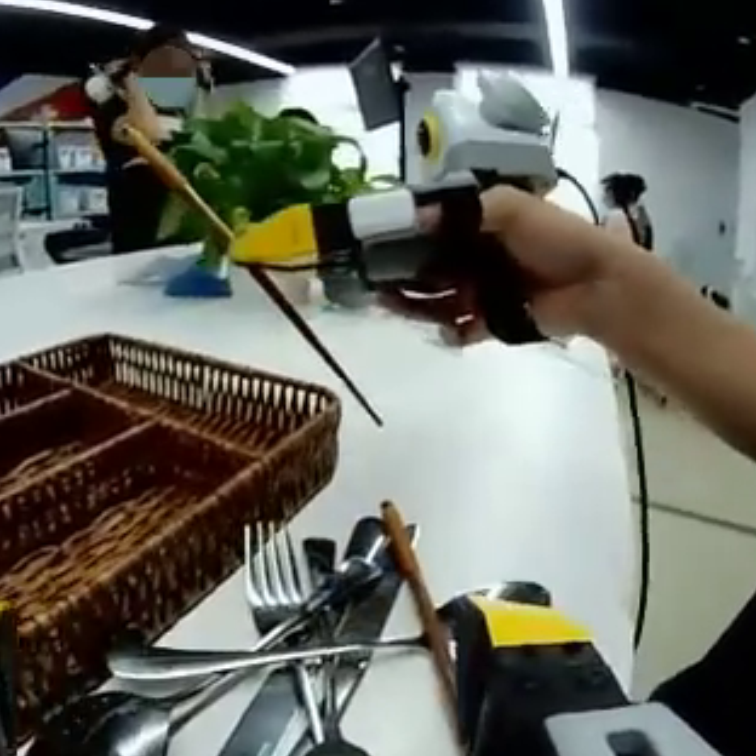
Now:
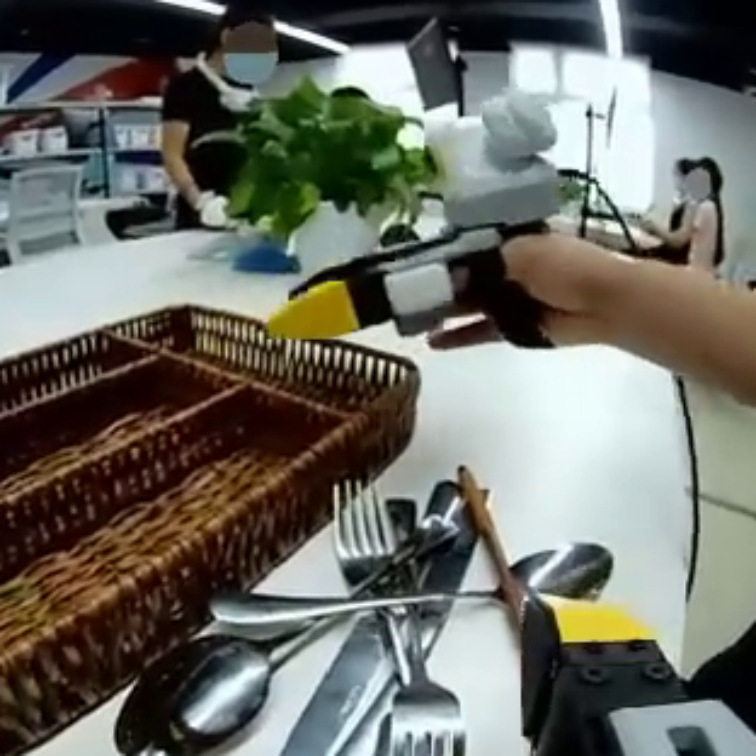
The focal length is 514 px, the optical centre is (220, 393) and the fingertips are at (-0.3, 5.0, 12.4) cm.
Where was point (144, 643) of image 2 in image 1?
[40, 698]
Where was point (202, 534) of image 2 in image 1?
[97, 584]
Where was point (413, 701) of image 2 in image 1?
out of view
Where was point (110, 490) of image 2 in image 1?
[13, 534]
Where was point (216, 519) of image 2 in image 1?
[115, 567]
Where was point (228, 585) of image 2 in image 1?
[130, 637]
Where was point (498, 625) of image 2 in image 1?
[423, 674]
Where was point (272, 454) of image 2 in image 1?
[184, 493]
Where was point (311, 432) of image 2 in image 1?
[222, 472]
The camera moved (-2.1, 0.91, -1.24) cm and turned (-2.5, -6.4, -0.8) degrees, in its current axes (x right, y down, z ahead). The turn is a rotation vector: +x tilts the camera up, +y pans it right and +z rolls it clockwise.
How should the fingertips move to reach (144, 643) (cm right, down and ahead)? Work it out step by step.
In image 1: (40, 698)
Lens distortion: too large to triangulate
Depth by eye ≈ 18.4 cm
Right of the camera ≈ -3.0 cm
Down from the camera ≈ 9.9 cm
From the fingertips = (right, down, depth) − fingertips = (-3.0, 9.9, 18.4) − (-0.3, 5.0, 12.4) = (-2.7, 4.9, 6.0) cm
Would the fingertips close on that exact spot? no
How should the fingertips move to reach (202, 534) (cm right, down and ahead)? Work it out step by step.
In image 1: (97, 584)
Lens distortion: too large to triangulate
Depth by eye ≈ 19.4 cm
Right of the camera ≈ -0.7 cm
Down from the camera ≈ 5.5 cm
From the fingertips = (right, down, depth) − fingertips = (-0.7, 5.5, 19.4) − (-0.3, 5.0, 12.4) = (-0.4, 0.5, 7.0) cm
Would the fingertips close on that exact spot? no
